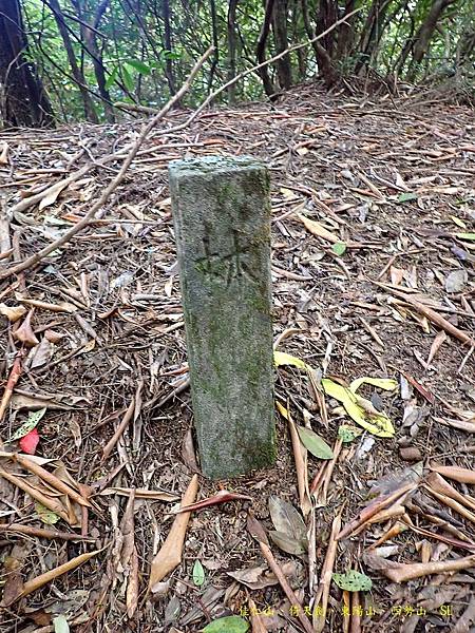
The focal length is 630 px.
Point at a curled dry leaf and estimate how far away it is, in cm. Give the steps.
Location: (173, 540)
Opposite edges: (152, 592), (196, 475)
Size in the image = √((196 − 152)² + (592 − 475)²) = 125 px
Real size ≈ 14.2 cm
Depth = focal length × real size / size in the image = 630 × 14.2 / 125 = 71.6 cm
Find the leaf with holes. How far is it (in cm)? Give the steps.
Location: (287, 519)
Opposite edges: (269, 497), (304, 539)
Size in the image = √((304 − 269)² + (539 − 497)²) = 55 px
Real size ≈ 6.4 cm
Depth = focal length × real size / size in the image = 630 × 6.4 / 55 = 73.3 cm
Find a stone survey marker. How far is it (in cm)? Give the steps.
Location: (226, 308)
Opposite edges: (216, 156), (239, 473)
Size in the image = √((239 − 216)² + (473 − 156)²) = 318 px
Real size ≈ 33.1 cm
Depth = focal length × real size / size in the image = 630 × 33.1 / 318 = 65.6 cm
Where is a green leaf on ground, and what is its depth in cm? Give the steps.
Location: (227, 626)
Opposite edges: (203, 629), (248, 624)
Size in the image = √((248 − 203)² + (629 − 624)²) = 45 px
Real size ≈ 4.9 cm
Depth = focal length × real size / size in the image = 630 × 4.9 / 45 = 68.6 cm
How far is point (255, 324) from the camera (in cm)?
67.6
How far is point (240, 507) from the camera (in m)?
0.755
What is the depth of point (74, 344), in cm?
86.8
